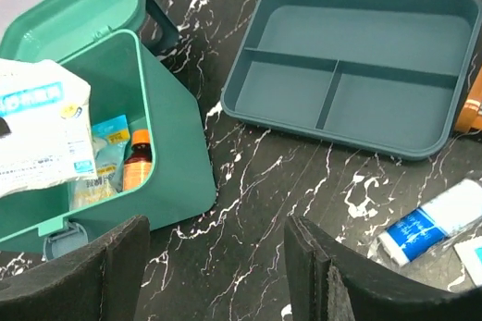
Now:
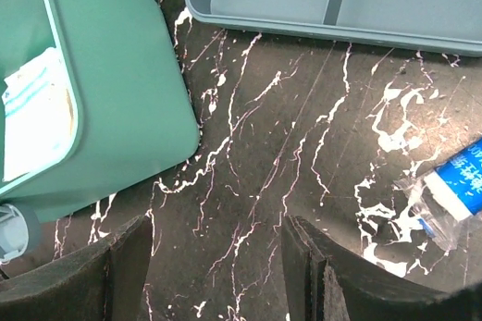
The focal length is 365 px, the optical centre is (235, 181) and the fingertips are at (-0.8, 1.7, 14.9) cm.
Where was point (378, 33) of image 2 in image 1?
[351, 138]
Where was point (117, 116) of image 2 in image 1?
[173, 167]
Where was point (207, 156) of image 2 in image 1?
[220, 212]
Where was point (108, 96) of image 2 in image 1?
[169, 153]
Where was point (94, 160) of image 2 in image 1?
[150, 196]
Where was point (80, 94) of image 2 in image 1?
[157, 148]
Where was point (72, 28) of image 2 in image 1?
[153, 104]
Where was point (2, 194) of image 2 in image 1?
[75, 213]
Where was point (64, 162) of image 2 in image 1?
[137, 191]
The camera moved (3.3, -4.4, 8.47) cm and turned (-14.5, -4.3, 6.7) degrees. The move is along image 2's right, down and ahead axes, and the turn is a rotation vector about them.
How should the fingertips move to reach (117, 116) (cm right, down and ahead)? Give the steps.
Same point in image 1: (173, 167)
Lens distortion: small
With the camera's turn undone = (173, 167) rotated by (14.5, 4.3, -6.7) degrees = (192, 78)
Shift in x = 192 - 117 = 75 px
Pixels from centre = 192 - 235 = -43 px
Depth = (focal length · move right - pixels from centre · move ahead) / shift = (365 · 3.3 - (-43) · 8.47) / 75 = (1204.5 - (-364.21)) / 75 = 1568.71 / 75 = 20.9 cm
Right of the camera = (x - centre x) · depth / focal length = (117 - 235) · 20.9 / 365 = -6.8 cm
Down from the camera = (y - centre y) · depth / focal length = (116 - 181) · 20.9 / 365 = -3.7 cm
From the fingertips = (right, down, depth) - fingertips = (-6.8, -3.7, 20.9) - (-0.8, 1.7, 14.9) = (-6.0, -5.4, 6.0) cm
If I closed now, would that point be between the fingertips? no
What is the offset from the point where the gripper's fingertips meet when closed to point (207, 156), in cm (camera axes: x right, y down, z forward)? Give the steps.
Same point in image 1: (220, 212)
Lens distortion: small
With the camera's turn undone = (220, 212) rotated by (14.5, 4.3, -6.7) degrees = (246, 119)
Shift in x = 246 - 207 = 39 px
Pixels from centre = 246 - 235 = 11 px
Depth = (focal length · move right - pixels from centre · move ahead) / shift = (365 · 3.3 - 11 · 8.47) / 39 = (1204.5 - 93.17) / 39 = 1111.33 / 39 = 28.5 cm
Right of the camera = (x - centre x) · depth / focal length = (207 - 235) · 28.5 / 365 = -2.2 cm
Down from the camera = (y - centre y) · depth / focal length = (156 - 181) · 28.5 / 365 = -2.0 cm
From the fingertips = (right, down, depth) - fingertips = (-2.2, -2.0, 28.5) - (-0.8, 1.7, 14.9) = (-1.4, -3.7, 13.6) cm
If I closed now, would that point be between the fingertips? no
